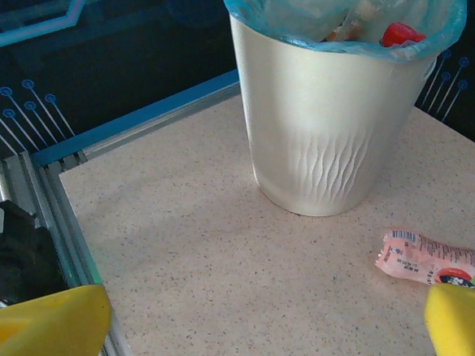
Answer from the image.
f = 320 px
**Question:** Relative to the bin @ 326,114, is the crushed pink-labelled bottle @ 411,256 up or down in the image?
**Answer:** down

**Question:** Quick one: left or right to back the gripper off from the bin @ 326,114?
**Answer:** left

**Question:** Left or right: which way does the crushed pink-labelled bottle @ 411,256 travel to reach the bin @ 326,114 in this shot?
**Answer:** left

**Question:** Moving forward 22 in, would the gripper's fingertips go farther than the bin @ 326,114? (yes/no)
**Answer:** Yes

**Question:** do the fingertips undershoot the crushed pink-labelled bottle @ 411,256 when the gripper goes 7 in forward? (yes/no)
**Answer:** Yes

